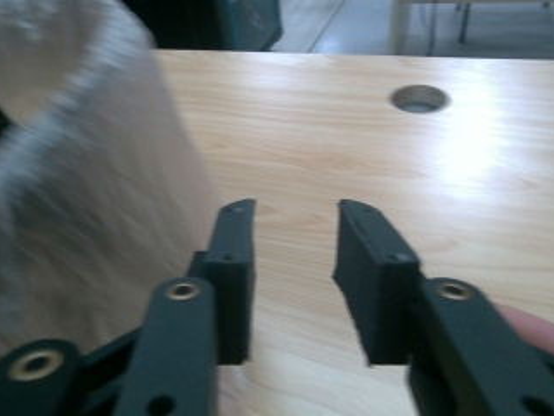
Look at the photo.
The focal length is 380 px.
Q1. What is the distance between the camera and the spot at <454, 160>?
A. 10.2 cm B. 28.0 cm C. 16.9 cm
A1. B.

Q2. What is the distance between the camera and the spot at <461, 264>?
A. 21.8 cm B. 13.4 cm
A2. A.

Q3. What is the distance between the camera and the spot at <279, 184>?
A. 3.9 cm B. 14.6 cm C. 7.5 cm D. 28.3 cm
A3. D.

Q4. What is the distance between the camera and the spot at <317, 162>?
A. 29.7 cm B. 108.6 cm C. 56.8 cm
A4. A.

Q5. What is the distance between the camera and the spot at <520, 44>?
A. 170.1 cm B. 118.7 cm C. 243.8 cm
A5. A.

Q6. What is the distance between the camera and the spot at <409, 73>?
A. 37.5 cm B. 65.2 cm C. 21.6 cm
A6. A.

